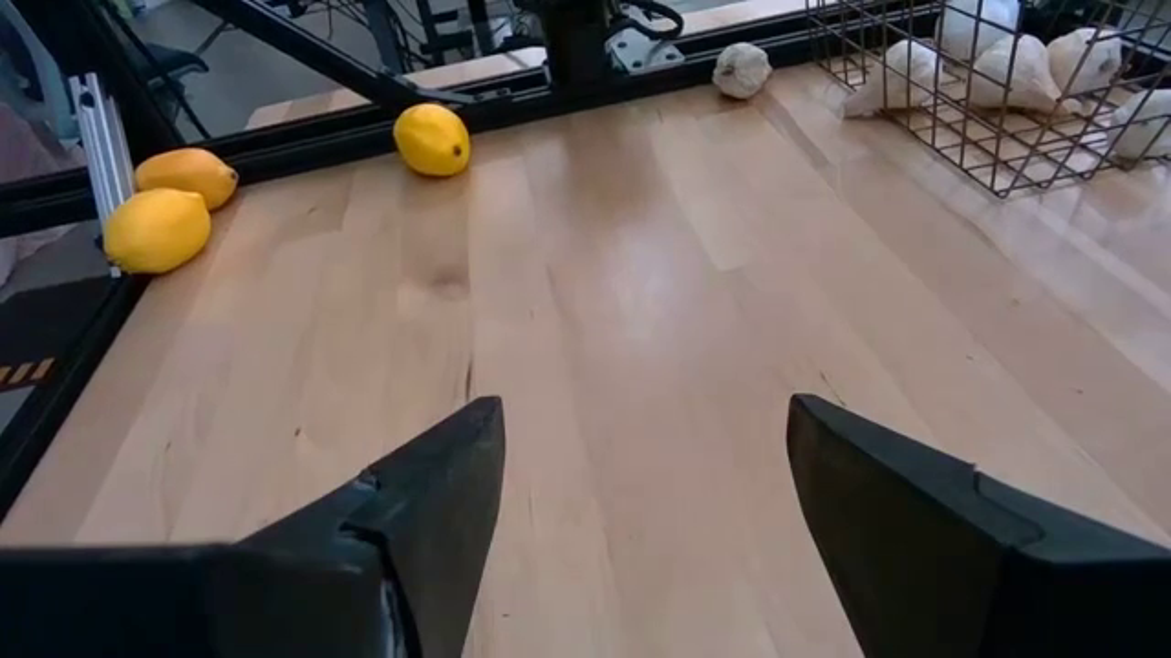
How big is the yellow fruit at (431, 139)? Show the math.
Actual span ≈ 5.4 cm
Edges: (396, 139), (469, 139)
Apparent span = 469 - 396 = 73 px
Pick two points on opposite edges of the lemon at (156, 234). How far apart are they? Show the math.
Actual span ≈ 5.6 cm
Edges: (156, 191), (156, 273)
Apparent span = 273 - 191 = 82 px
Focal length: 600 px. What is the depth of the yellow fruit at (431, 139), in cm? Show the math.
Depth = focal length * actual span / apparent span = 600 * 5.4 / 73 = 44.4 cm
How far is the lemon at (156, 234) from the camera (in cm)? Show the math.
Depth = focal length * actual span / apparent span = 600 * 5.6 / 82 = 41.0 cm
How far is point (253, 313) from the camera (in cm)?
36.7
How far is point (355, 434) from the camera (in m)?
0.284
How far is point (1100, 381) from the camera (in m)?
0.246
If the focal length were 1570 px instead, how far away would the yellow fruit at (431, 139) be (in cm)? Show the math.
Depth = focal length * actual span / apparent span = 1570 * 5.4 / 73 = 116.1 cm
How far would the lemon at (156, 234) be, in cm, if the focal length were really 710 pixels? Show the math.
Depth = focal length * actual span / apparent span = 710 * 5.6 / 82 = 48.5 cm
